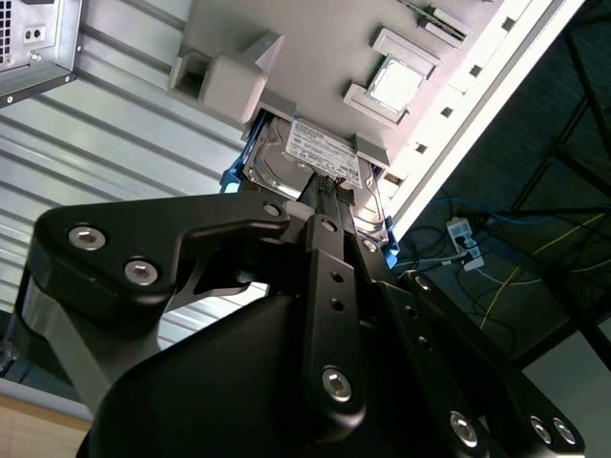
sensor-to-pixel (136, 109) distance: 354 mm
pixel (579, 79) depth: 958 mm
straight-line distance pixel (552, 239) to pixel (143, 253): 1534 mm
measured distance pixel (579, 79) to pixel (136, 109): 1089 mm
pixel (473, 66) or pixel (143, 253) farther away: pixel (473, 66)
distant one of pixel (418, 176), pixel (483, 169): pixel (483, 169)
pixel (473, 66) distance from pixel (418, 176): 108 mm
